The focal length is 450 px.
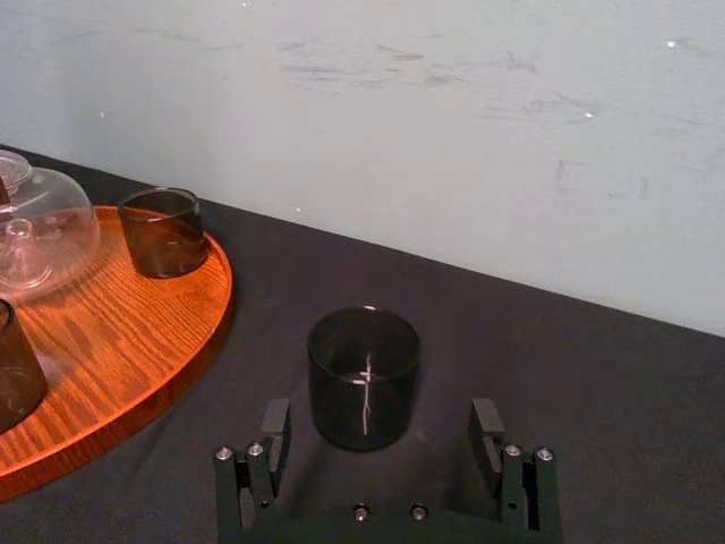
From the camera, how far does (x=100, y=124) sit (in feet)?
1.896

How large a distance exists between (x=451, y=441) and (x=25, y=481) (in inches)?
9.02

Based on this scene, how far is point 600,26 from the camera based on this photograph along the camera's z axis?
12.18 inches

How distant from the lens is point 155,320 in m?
0.345

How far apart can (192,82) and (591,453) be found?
0.504m

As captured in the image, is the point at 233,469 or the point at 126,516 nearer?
the point at 233,469

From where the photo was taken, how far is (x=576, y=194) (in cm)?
36.9

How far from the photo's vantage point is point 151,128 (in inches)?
21.35

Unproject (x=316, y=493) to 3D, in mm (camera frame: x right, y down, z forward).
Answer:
(-26, 115, 237)

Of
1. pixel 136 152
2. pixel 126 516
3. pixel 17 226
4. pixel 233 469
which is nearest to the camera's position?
pixel 233 469

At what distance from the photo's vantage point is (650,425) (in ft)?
0.927

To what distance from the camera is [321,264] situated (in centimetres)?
42.8

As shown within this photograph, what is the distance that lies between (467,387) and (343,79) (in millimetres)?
290

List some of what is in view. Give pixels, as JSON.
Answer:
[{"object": "glass", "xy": [363, 380]}]

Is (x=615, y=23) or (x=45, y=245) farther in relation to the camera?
(x=45, y=245)

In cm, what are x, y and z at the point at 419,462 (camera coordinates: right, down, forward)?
(3.1, 10.5, 25.4)

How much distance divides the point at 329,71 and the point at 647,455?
0.387 meters

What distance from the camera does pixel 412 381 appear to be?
246 mm
